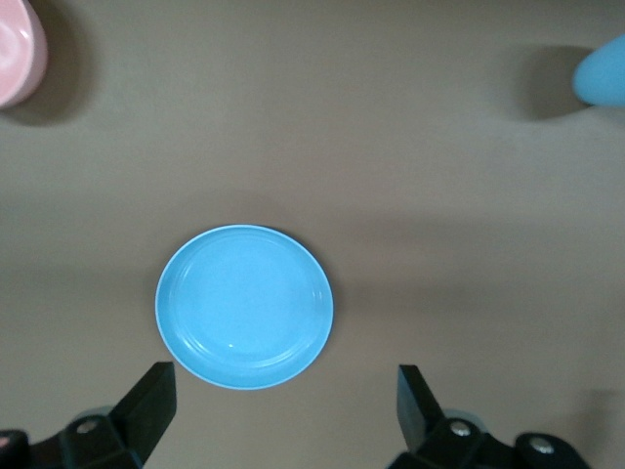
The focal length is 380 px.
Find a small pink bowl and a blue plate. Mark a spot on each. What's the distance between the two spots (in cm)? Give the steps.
Small pink bowl: at (26, 77), depth ~ 33.8 cm
Blue plate: at (244, 295), depth ~ 44.0 cm
Offset in the image plane ~ 27.7 cm
Depth offset = 44.0 - 33.8 = 10.2 cm
Distance = sqrt(offset in the image plane**2 + depth offset**2) = sqrt(27.7**2 + 10.2**2) = 29.5 cm
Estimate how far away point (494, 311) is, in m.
0.461
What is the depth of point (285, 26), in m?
0.384
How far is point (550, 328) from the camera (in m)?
0.470
